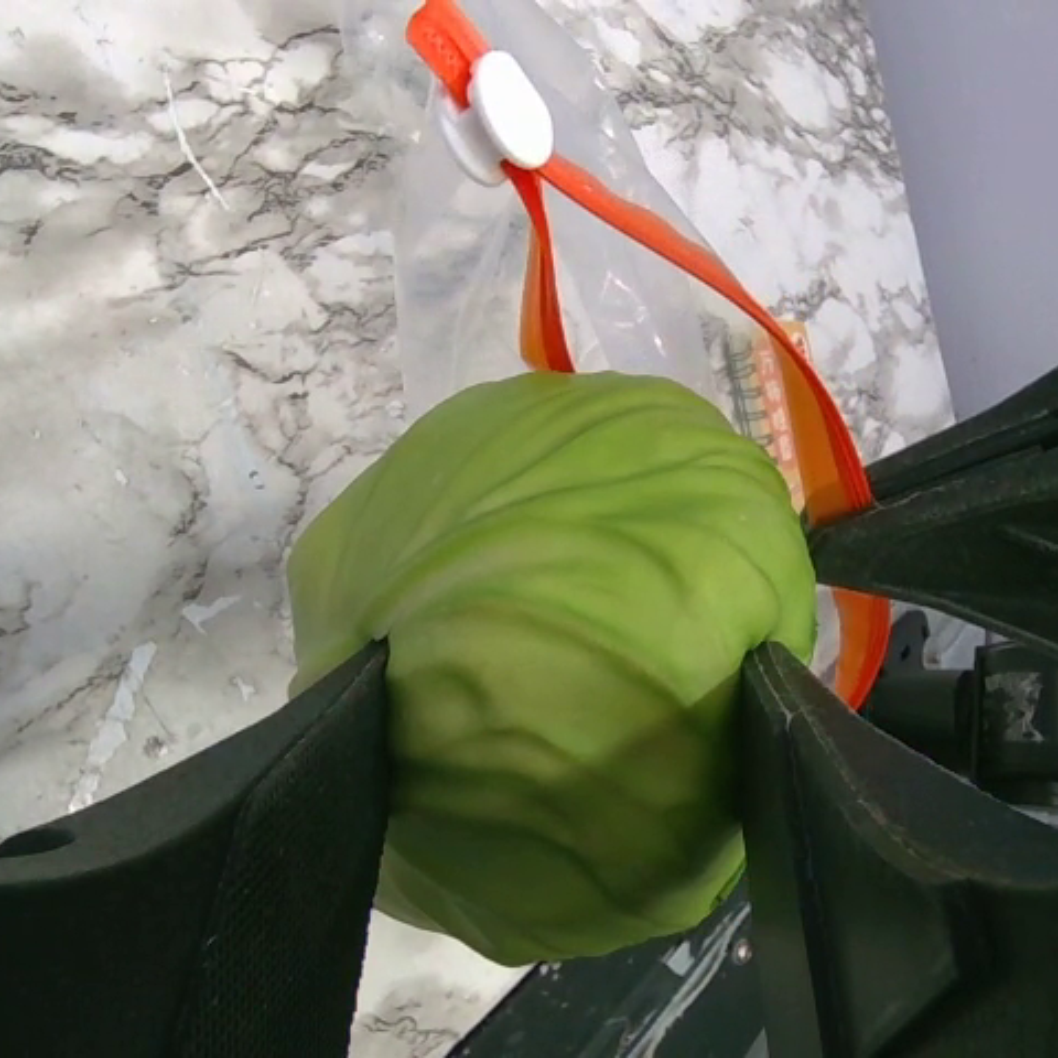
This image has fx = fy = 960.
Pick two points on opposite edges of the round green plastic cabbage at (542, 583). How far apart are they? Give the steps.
Real size ≈ 8.8 cm
Opposite edges: (492, 384), (632, 942)
Size in the image = √((632 − 492)² + (942 − 384)²) = 575 px
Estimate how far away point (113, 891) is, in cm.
6.1
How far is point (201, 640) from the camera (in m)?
0.28
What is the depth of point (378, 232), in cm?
33.7
